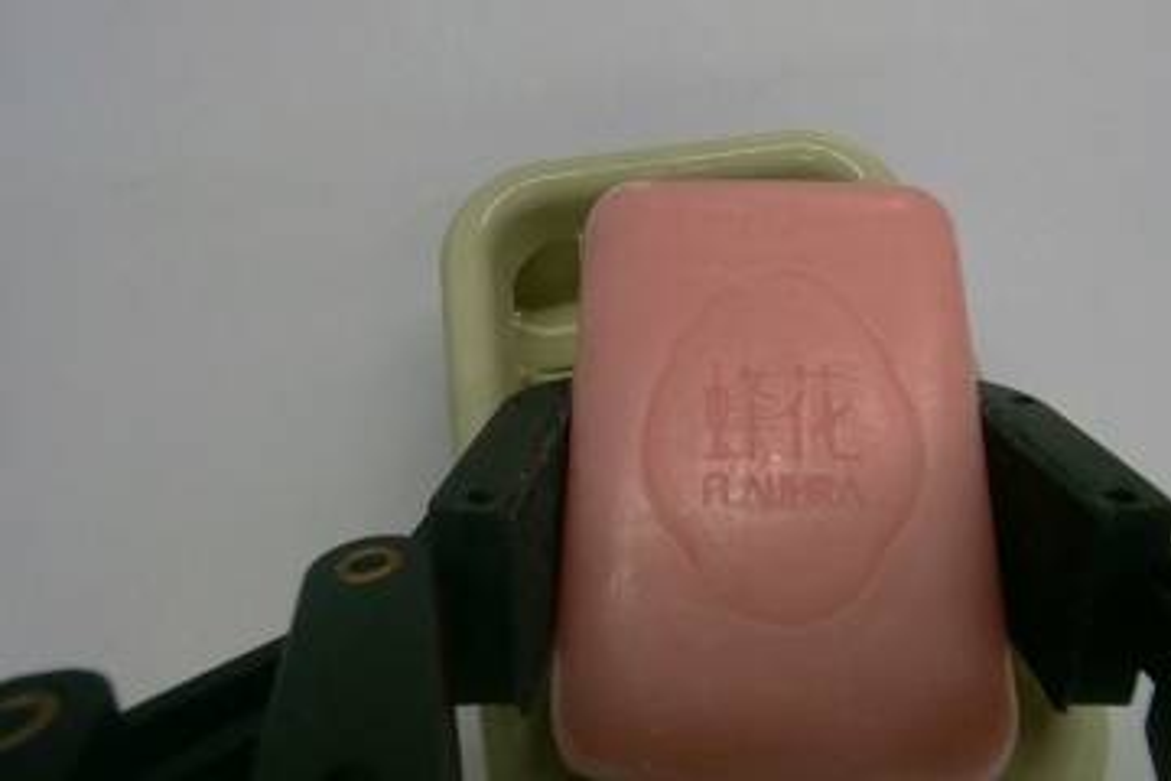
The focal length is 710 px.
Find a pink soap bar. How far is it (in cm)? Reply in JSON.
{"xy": [782, 645], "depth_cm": 7.3}
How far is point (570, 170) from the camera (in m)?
0.127
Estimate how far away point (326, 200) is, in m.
0.158
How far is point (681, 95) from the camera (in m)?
0.176
